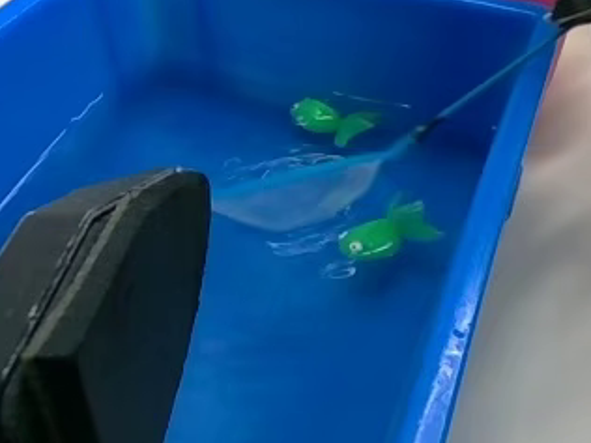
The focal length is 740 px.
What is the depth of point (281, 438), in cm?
20.2
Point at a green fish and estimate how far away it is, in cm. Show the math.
Position in the image: (315, 116)
Endpoints: (291, 115), (363, 131)
Span in the image = sqrt((363 - 291)^2 + (131 - 115)^2) = 74 px
Physical span ≈ 3.1 cm
Depth = focal length * physical span / span in the image = 740 * 3.1 / 74 = 31.0 cm
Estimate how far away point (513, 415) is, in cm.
22.3
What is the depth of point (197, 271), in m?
0.10
